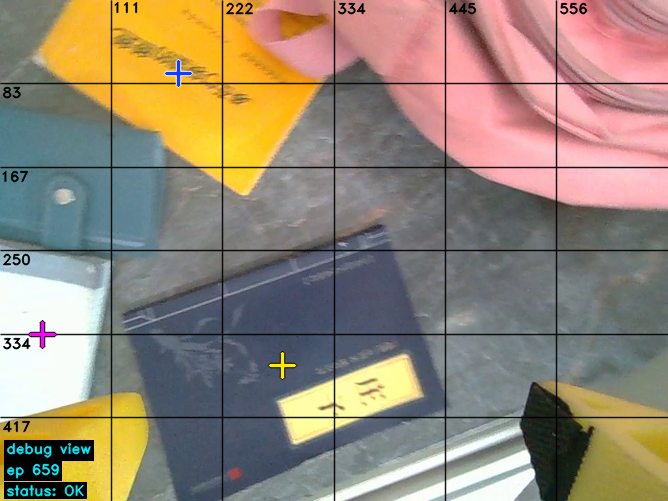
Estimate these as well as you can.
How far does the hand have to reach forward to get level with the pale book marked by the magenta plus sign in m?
Roughly 0.13 m
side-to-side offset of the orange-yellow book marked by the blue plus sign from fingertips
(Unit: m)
0.09 m to the left
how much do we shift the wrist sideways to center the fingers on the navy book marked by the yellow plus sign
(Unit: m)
0.03 m to the left
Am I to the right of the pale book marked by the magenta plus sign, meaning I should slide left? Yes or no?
Yes
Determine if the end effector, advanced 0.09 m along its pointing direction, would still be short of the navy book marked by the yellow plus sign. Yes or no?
Yes
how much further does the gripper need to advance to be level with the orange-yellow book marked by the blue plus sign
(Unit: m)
Roughly 0.20 m
